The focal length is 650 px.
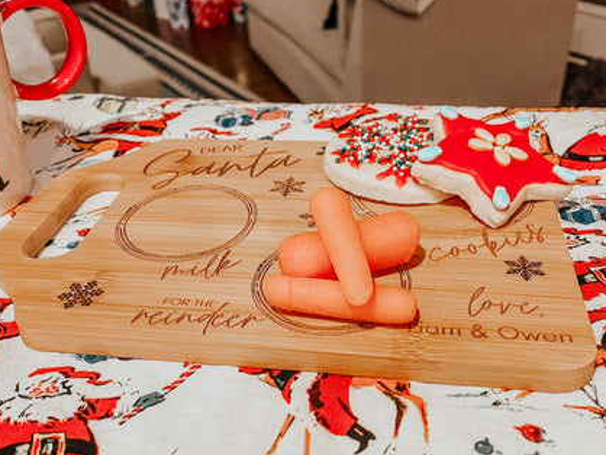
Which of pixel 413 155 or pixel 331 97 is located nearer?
pixel 413 155

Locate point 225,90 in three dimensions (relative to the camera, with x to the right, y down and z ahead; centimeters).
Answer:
(-38, -67, 317)

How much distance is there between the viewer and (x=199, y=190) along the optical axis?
75 cm

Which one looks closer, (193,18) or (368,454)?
(368,454)

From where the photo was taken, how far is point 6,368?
21.8 inches

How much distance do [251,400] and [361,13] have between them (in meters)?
1.87

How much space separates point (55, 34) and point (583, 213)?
1627 millimetres

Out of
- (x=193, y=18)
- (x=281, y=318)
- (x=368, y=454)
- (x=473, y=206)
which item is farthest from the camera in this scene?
(x=193, y=18)

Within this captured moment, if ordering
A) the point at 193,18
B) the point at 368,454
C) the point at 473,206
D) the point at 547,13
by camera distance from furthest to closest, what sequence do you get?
the point at 193,18 > the point at 547,13 > the point at 473,206 > the point at 368,454

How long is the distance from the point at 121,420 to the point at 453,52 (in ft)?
7.02

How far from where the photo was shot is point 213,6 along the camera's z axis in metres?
3.93

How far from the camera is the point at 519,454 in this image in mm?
458

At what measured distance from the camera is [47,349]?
57cm

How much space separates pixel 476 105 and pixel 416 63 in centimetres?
34

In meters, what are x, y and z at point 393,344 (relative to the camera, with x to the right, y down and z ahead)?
(0.07, 0.09, 0.53)

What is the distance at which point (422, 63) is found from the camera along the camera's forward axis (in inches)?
92.2

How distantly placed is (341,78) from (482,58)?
528mm

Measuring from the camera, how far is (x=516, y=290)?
578mm

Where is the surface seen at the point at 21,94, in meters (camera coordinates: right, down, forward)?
(-0.34, -0.16, 0.78)

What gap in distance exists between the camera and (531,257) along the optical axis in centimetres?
62

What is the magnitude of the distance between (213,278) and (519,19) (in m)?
2.13

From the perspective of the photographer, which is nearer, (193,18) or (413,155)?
(413,155)

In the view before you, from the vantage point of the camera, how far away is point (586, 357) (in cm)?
51
